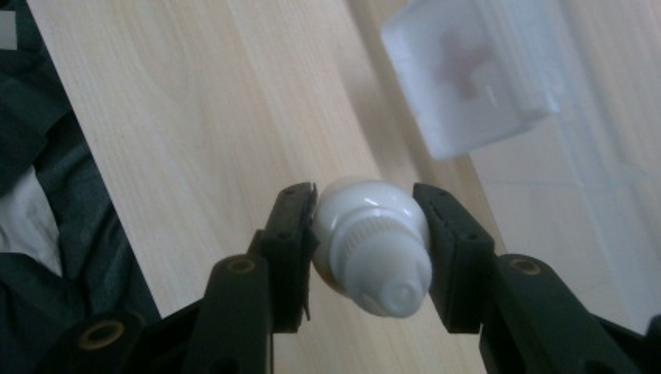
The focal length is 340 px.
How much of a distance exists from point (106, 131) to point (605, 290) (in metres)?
0.334

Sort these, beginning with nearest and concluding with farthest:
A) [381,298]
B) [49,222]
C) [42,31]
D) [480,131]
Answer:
1. [381,298]
2. [480,131]
3. [42,31]
4. [49,222]

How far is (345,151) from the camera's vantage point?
0.691ft

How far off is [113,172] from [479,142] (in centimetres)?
20.7

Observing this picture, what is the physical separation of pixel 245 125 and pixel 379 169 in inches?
3.43

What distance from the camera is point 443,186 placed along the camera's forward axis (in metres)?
0.214

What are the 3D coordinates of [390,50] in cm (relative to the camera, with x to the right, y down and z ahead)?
(2.8, -6.3, 15.5)

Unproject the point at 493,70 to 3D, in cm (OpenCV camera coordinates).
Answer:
(6.1, -4.4, 12.7)

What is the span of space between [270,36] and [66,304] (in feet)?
0.874

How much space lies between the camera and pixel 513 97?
0.123 metres

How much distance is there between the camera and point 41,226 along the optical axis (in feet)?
0.886

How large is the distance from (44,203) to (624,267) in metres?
0.429

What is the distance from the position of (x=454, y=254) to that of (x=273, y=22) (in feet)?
0.607

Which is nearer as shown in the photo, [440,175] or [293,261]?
[293,261]

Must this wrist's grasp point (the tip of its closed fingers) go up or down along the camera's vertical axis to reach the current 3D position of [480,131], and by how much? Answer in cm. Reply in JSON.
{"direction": "up", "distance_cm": 2.9}

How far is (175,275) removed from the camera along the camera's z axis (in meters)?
0.212

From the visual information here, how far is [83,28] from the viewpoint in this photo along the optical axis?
0.667 feet

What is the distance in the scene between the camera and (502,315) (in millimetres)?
67

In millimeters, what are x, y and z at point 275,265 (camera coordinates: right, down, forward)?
(-12, 18, 76)

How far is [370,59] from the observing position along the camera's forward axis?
0.208 metres

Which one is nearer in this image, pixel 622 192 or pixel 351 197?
pixel 351 197

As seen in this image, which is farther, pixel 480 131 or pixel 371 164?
pixel 371 164

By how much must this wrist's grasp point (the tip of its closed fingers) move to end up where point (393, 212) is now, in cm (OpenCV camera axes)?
(0.7, 0.0, -2.9)

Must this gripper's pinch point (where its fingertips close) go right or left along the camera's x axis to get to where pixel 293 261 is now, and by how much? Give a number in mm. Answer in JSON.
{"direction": "left", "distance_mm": 17}

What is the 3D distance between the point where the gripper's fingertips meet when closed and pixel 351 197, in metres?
0.024

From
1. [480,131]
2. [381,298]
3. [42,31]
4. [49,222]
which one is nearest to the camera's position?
[381,298]

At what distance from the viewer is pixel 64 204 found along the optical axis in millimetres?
282
